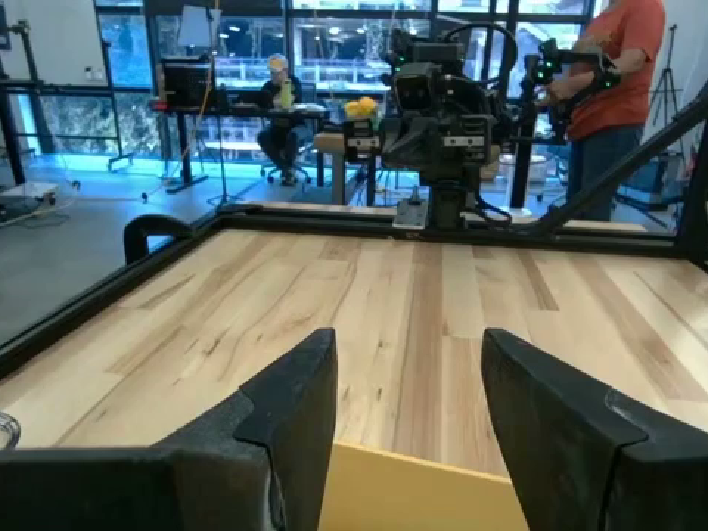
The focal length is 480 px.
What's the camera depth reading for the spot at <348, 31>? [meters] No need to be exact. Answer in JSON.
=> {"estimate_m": 3.8}
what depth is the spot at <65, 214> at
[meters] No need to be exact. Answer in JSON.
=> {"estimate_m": 4.0}
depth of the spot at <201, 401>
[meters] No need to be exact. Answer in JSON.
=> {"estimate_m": 0.4}
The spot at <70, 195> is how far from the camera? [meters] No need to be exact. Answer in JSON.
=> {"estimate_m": 4.3}
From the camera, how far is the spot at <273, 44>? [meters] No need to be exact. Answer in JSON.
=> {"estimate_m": 3.8}
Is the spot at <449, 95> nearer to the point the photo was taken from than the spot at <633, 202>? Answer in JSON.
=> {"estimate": true}
